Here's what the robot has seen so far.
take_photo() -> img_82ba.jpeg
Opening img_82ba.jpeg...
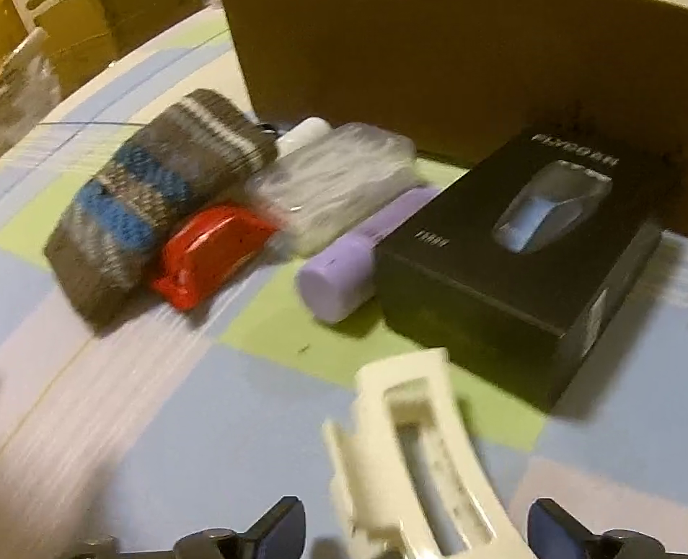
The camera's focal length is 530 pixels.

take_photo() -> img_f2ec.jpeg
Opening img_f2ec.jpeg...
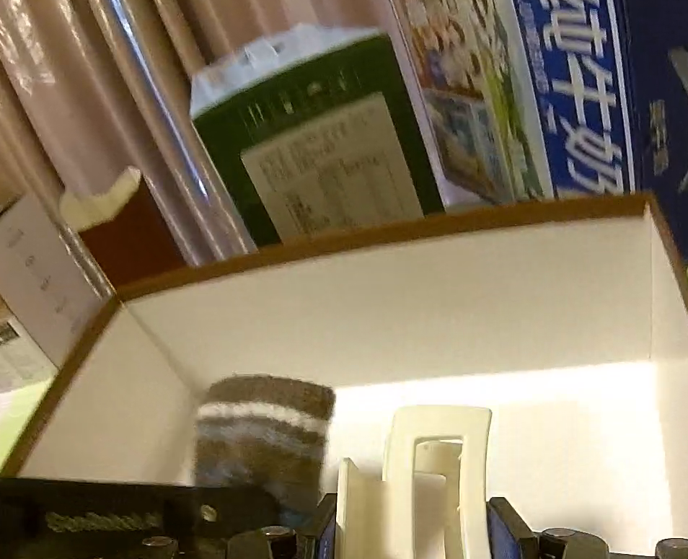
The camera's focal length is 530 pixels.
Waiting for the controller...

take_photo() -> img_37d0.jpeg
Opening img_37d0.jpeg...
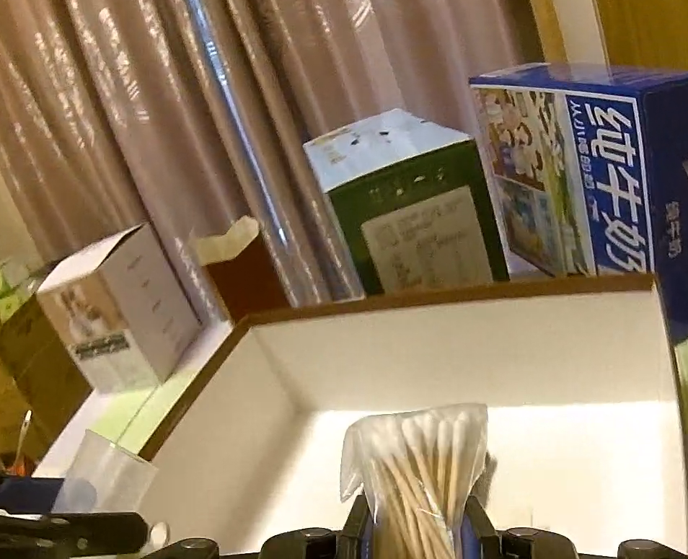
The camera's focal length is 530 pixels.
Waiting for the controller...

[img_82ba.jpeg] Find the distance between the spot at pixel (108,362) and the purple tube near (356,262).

It comes to 13.4 centimetres.

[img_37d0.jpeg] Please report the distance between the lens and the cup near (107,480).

The depth is 22.9 centimetres.

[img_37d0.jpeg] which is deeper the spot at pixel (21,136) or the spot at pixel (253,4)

Probably the spot at pixel (21,136).

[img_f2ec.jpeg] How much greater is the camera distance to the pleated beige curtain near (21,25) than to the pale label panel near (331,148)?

The gap is 86.3 centimetres.

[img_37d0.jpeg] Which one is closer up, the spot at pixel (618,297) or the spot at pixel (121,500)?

The closer one is the spot at pixel (121,500).

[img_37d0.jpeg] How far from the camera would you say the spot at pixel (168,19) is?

Depth: 135.9 centimetres.

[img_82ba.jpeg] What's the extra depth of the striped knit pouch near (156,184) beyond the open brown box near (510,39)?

Roughly 3.7 centimetres farther from the camera.

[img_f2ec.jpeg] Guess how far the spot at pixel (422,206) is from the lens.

Approximately 36.3 centimetres.

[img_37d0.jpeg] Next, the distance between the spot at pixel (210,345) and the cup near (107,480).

50.6 centimetres

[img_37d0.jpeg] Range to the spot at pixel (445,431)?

I'd estimate 13.8 centimetres.

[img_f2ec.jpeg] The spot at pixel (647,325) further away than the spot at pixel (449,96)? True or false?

false

